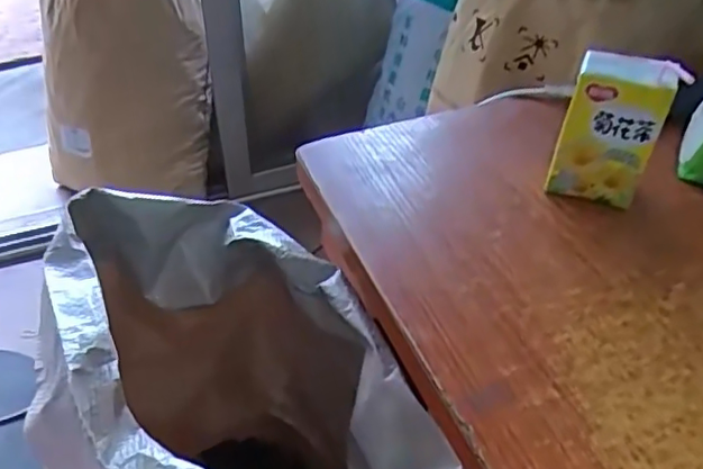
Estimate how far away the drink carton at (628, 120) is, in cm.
50.7
